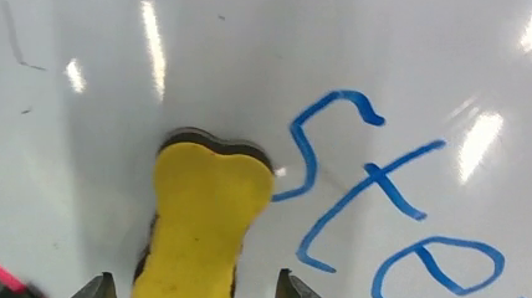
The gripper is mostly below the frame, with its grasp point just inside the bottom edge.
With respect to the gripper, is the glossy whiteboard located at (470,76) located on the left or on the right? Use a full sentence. To reach the glossy whiteboard located at (470,76), the hand has to go right.
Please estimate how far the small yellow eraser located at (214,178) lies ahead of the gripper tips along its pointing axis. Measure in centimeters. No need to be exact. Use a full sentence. In the pointing direction, the distance still to close between the jaws and the small yellow eraser located at (214,178) is 4 cm.
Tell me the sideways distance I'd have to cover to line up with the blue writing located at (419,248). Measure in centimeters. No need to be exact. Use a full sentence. In the left-right direction, the blue writing located at (419,248) is displaced from the claw by 8 cm right.
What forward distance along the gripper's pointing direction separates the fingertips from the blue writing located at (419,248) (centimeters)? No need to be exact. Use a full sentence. The forward distance from the fingertips along the gripper's axis to the blue writing located at (419,248) is 3 cm.
